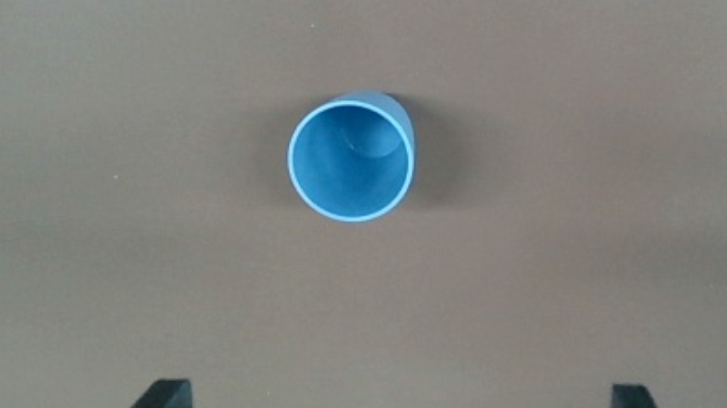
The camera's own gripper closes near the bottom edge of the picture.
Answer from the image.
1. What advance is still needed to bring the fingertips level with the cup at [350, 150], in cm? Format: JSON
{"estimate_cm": 37.7}
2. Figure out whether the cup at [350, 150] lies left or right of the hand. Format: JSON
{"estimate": "left"}
